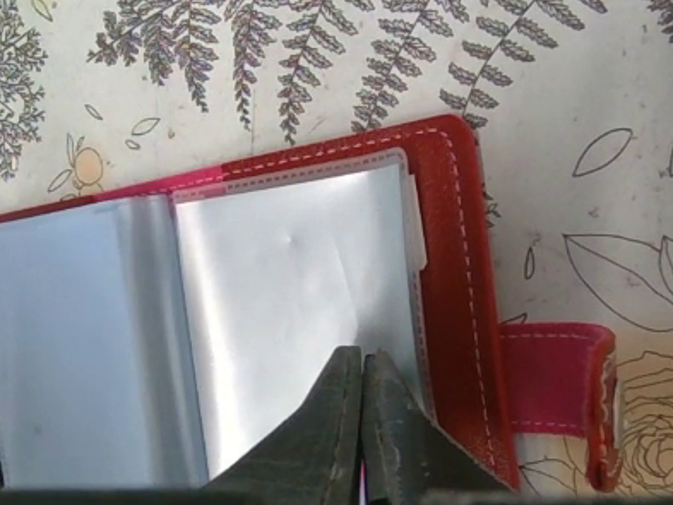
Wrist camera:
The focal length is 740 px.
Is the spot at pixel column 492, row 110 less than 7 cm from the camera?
no
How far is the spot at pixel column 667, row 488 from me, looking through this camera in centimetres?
approx. 13.0 cm
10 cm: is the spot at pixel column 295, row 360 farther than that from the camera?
yes
